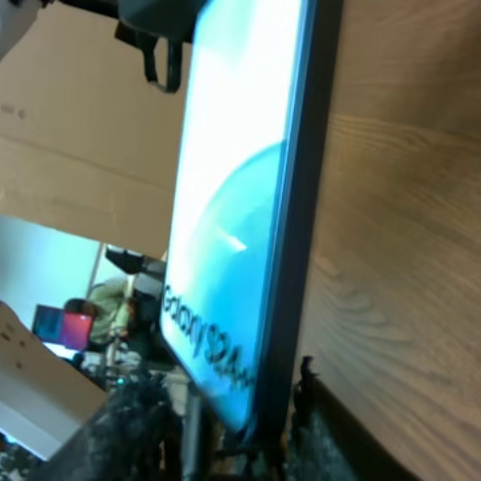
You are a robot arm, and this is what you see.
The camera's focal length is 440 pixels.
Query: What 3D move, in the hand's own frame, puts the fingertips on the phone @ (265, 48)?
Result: right 0.3 inches / up 2.7 inches / forward 0.9 inches
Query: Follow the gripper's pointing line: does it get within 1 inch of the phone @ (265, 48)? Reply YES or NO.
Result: NO
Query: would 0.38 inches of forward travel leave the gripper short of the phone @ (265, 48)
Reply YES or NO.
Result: YES
